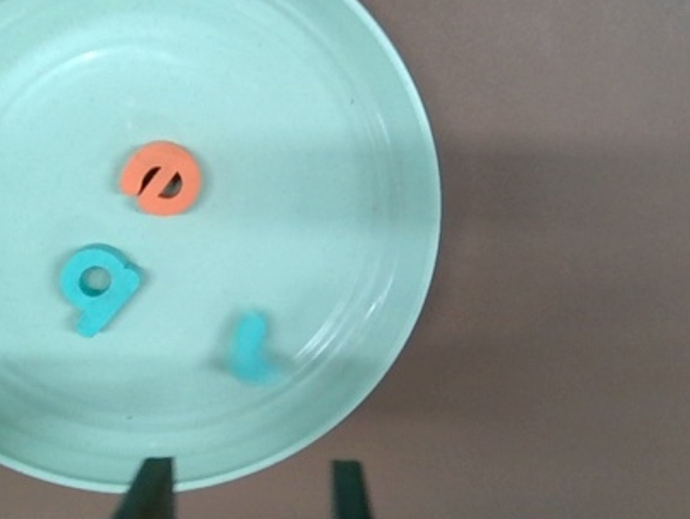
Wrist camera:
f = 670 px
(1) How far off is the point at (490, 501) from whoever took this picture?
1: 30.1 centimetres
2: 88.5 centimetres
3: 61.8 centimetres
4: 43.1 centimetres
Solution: 1
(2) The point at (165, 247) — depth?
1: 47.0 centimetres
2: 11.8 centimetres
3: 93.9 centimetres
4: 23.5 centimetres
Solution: 4
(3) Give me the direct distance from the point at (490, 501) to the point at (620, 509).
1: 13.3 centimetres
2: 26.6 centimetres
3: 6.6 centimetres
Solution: 3
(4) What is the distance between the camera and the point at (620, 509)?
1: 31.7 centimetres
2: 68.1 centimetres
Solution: 1
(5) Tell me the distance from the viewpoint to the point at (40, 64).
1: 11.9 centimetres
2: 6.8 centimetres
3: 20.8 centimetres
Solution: 3
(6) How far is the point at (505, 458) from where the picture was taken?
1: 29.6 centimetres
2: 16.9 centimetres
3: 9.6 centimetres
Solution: 1
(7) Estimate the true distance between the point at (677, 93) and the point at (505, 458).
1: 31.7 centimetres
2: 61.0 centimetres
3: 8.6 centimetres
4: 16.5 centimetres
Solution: 4
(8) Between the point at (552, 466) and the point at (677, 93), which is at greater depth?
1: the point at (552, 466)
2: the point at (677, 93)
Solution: 1
